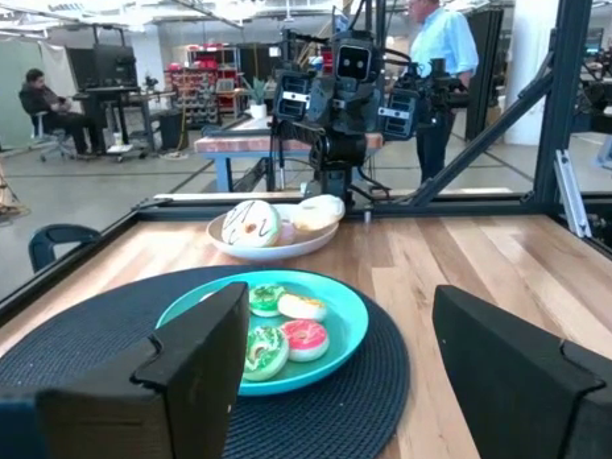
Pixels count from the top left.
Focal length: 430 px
Operator: Say the depth of the surface at <140, 52>. Roughly is fine.
Robot: ~462 cm
Operator: I'd like to know which is nearer the camera: the surface at <46, 106> or the surface at <290, 243>.
Robot: the surface at <290, 243>
Operator: What is the true 3D distance from the surface at <16, 172> to the surface at <538, 314>? Roughly is fine.
Robot: ~550 cm
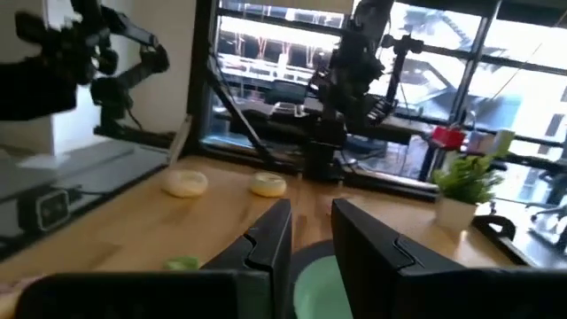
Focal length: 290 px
Operator: Say the depth of the surface at <205, 95>. Roughly is fine.
Robot: ~75 cm
Operator: I'd like to know which is nearer the camera: the surface at <415, 150> or the surface at <266, 217>.
Robot: the surface at <266, 217>
Operator: What is the true 3D distance from the surface at <266, 217> to the surface at <537, 53>? Roughly is fine.
Robot: ~398 cm
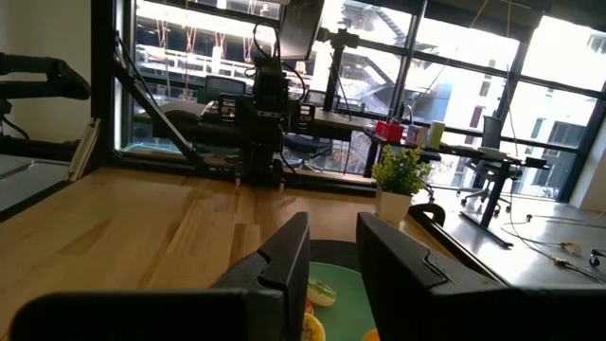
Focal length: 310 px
Operator: Say the depth of the surface at <346, 248>. Roughly is fine.
Robot: ~52 cm
Operator: I'd like to know which is nearer the camera: the surface at <542, 220> or the surface at <308, 192>.
Robot: the surface at <308, 192>
Operator: What is the true 3D distance from the surface at <542, 220> to the surface at <347, 40>? Roughly is fine.
Robot: ~354 cm
